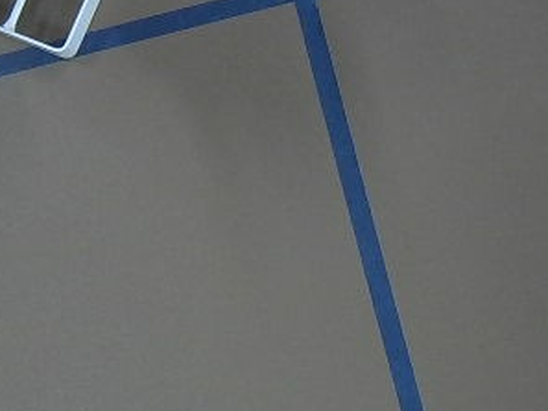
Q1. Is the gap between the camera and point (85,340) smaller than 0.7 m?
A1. yes

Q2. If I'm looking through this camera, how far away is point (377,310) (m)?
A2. 0.388

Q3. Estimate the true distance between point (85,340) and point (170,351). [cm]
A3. 3.9

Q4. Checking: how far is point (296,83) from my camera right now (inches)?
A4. 15.6

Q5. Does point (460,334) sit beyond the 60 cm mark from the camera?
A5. no

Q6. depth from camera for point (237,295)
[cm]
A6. 39.3

